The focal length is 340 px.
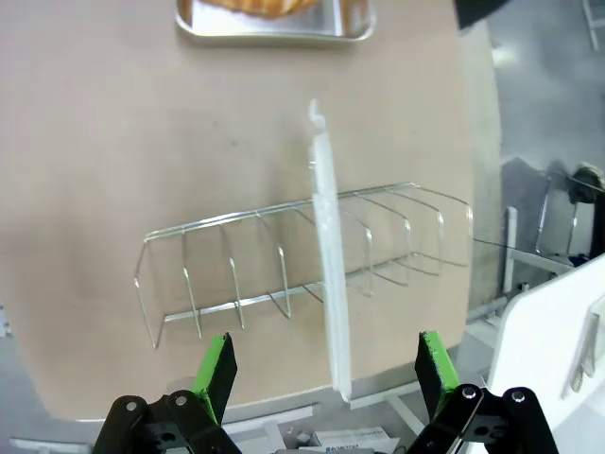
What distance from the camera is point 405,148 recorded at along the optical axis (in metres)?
0.376

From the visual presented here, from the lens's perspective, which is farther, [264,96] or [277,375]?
[277,375]

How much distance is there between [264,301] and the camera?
0.359 meters

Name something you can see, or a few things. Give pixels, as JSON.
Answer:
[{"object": "wire rack", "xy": [281, 266]}, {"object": "clear lid", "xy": [328, 256]}]

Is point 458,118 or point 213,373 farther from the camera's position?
point 458,118

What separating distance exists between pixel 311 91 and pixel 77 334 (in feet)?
1.185

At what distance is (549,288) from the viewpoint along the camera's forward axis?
1.723 ft

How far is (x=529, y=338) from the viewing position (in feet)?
1.756

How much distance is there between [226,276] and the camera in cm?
34.2

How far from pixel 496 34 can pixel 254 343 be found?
6.478ft

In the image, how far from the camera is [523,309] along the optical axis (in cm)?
50.7

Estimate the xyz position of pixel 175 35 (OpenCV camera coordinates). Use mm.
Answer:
(-125, -197, 280)

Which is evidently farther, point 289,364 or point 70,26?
point 289,364

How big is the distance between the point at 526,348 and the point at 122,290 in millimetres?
676

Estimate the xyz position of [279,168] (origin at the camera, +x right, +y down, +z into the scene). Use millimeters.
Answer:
(-24, -67, 338)

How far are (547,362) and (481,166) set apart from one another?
3.802ft

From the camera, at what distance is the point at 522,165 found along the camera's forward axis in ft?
5.294

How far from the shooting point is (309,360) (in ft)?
1.281
